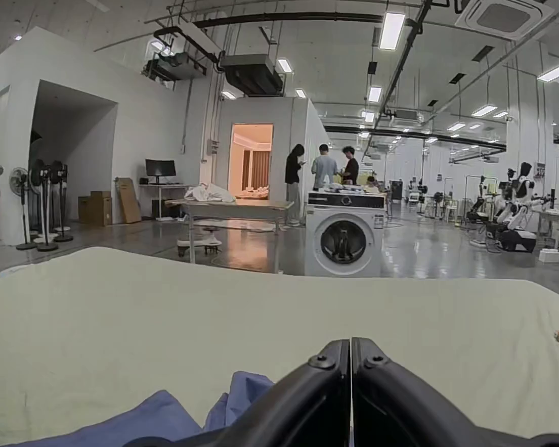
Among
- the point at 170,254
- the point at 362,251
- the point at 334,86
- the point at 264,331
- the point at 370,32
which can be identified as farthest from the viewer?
the point at 334,86

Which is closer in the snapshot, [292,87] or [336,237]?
[336,237]

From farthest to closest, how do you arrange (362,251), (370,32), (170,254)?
(370,32)
(170,254)
(362,251)

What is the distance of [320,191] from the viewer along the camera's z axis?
213.7cm

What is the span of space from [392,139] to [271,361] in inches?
321.15

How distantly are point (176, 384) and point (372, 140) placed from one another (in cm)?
825.8

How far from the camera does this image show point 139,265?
108.6cm

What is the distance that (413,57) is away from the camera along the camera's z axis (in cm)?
697.1

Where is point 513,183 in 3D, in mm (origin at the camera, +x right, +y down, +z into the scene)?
(4049, -710, 3831)

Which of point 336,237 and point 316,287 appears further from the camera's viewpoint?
point 336,237

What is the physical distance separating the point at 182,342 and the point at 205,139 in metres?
6.951

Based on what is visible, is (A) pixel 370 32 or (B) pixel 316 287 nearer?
(B) pixel 316 287

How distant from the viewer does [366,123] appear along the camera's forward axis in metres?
7.999

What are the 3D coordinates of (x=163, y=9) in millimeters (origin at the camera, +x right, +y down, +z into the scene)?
(-3340, -5212, 5744)

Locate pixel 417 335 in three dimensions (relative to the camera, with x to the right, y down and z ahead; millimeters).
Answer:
(306, 265, 577)

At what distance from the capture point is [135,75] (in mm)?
5219

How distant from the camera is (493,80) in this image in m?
5.752

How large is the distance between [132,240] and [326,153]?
3703mm

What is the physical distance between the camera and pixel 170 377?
0.457m

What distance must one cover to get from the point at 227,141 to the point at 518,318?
7520 millimetres

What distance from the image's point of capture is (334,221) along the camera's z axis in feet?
6.963

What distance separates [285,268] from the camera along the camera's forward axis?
3116 mm

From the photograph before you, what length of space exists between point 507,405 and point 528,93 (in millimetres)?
7928
